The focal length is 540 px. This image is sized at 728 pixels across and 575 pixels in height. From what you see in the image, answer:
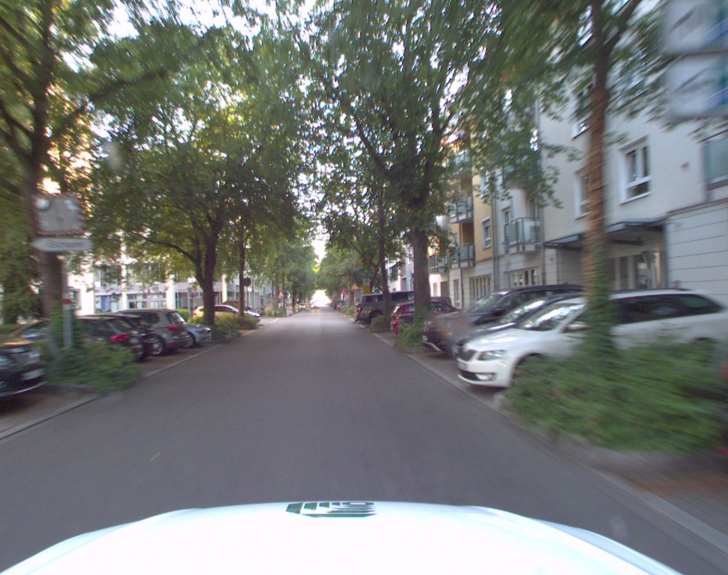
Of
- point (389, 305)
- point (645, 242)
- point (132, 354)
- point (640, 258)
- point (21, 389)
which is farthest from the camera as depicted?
point (389, 305)

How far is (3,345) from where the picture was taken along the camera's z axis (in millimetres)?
7886

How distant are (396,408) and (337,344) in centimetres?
1180

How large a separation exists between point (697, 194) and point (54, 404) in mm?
14709

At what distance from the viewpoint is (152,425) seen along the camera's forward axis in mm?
6899

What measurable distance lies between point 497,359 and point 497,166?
133 inches

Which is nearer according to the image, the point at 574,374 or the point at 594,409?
the point at 594,409

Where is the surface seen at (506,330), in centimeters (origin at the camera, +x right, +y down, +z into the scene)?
(240, 74, 942)

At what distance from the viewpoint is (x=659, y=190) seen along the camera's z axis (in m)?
15.1

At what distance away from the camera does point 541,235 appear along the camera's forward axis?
2228cm

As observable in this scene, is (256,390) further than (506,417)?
Yes

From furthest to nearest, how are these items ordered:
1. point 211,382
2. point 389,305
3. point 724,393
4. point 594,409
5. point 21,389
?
point 389,305
point 211,382
point 21,389
point 594,409
point 724,393

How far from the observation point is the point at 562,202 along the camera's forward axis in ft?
68.3

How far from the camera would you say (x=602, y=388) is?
565cm

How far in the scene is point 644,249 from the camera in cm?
1814

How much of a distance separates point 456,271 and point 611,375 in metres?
31.3

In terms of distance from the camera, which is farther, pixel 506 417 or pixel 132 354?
pixel 132 354

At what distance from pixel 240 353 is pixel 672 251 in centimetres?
1268

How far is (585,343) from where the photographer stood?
6.16 m

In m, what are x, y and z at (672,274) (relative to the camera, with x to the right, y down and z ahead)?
(7.91, -0.31, 14.62)

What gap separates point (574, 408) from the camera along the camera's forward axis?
17.9ft

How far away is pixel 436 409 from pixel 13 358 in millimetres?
6507

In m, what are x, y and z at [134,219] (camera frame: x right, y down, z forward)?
(-6.52, -1.89, 14.77)
